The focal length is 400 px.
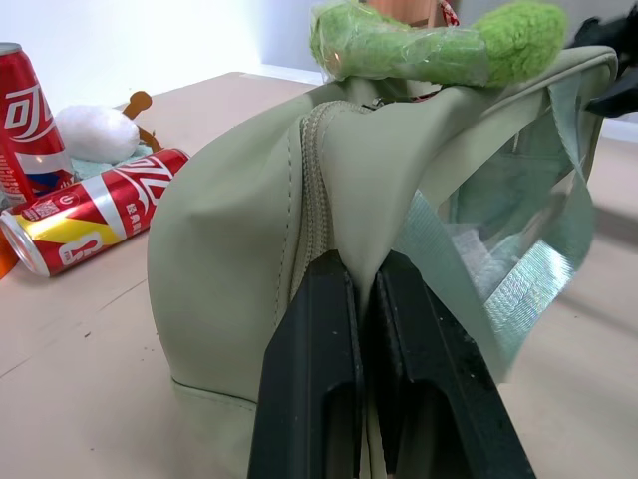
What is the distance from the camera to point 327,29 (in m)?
0.141

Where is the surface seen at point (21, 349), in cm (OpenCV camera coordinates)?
(-18.6, 6.9, 24.1)

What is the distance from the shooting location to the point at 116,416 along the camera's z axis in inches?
7.94

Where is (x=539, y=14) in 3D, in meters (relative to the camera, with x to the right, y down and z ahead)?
(0.064, -0.066, 0.115)

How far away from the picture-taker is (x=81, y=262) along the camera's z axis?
0.315m

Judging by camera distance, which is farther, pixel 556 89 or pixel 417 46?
pixel 556 89

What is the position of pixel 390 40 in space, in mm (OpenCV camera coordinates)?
(22, -63, 125)

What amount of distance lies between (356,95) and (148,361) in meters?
0.193

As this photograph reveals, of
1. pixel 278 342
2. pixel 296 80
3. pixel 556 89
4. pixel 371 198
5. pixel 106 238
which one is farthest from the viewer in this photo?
pixel 296 80

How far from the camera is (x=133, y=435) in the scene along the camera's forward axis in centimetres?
19.3

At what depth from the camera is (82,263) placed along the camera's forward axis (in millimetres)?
313

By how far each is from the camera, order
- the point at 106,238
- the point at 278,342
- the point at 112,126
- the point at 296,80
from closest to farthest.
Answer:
the point at 278,342
the point at 106,238
the point at 112,126
the point at 296,80

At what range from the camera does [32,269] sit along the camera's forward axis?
0.919 feet

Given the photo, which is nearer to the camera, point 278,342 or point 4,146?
point 278,342

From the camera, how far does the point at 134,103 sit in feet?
1.369

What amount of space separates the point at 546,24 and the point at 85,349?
279mm

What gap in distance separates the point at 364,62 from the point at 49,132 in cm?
30.1

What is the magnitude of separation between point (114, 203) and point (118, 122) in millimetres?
147

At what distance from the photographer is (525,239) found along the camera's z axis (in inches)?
7.81

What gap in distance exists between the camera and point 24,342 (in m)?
0.246

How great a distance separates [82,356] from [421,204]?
22.9 cm

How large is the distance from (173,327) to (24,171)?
273 millimetres

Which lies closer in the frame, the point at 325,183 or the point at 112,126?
the point at 325,183
